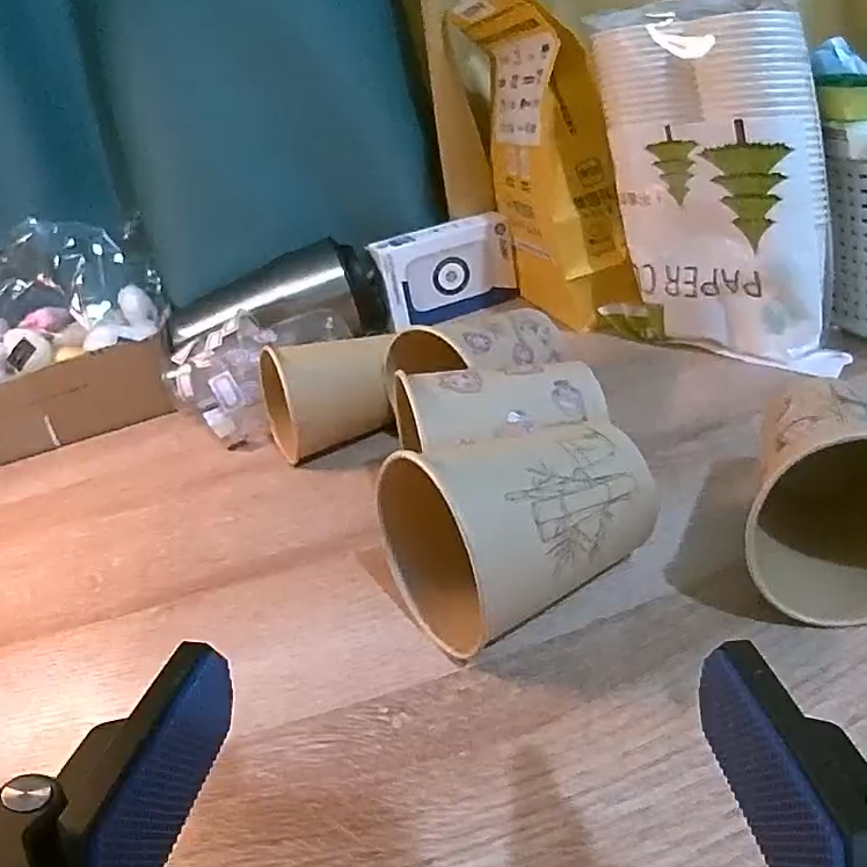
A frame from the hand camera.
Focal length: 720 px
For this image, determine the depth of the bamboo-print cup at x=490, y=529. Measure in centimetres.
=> 21 centimetres.
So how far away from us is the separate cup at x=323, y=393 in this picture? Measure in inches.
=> 15 inches.
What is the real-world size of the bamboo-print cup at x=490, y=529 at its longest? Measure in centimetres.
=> 10 centimetres.
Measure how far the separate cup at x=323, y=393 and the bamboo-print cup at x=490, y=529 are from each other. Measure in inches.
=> 8 inches.
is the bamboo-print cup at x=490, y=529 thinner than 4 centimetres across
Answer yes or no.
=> No.
